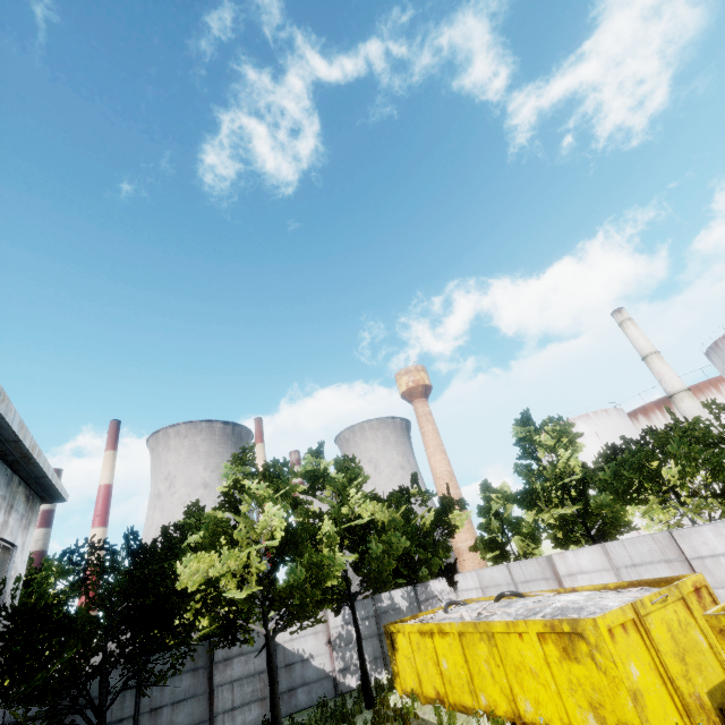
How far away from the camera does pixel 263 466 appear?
15.5m

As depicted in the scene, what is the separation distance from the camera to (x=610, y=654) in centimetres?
813

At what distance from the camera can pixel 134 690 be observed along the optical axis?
50.9 ft

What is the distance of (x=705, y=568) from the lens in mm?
12242

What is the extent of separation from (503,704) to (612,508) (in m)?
11.9

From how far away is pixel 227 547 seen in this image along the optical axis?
13156 mm

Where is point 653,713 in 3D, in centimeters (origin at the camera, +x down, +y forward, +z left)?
(752, 778, -623)

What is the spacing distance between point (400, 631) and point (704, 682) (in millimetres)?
10470

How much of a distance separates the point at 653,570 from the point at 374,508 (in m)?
16.5

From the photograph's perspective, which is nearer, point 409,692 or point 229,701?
point 409,692

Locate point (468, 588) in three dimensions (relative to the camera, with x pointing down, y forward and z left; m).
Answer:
(13.96, 22.39, -6.54)

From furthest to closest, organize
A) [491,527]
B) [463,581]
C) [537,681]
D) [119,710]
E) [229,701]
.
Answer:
1. [491,527]
2. [463,581]
3. [229,701]
4. [119,710]
5. [537,681]

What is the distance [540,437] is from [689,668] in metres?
15.0

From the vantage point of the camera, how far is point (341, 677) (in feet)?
60.9

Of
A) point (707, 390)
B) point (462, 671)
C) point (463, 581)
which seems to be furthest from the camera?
point (707, 390)

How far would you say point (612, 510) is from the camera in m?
18.5

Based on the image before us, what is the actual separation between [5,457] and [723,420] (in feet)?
308

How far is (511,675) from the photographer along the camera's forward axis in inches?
415

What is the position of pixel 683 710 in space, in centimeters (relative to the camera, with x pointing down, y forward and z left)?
(770, 802, -710)

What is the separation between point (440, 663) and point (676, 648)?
7812 millimetres

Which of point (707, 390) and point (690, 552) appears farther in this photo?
point (707, 390)

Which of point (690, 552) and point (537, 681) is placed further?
point (690, 552)

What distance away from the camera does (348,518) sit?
18469mm
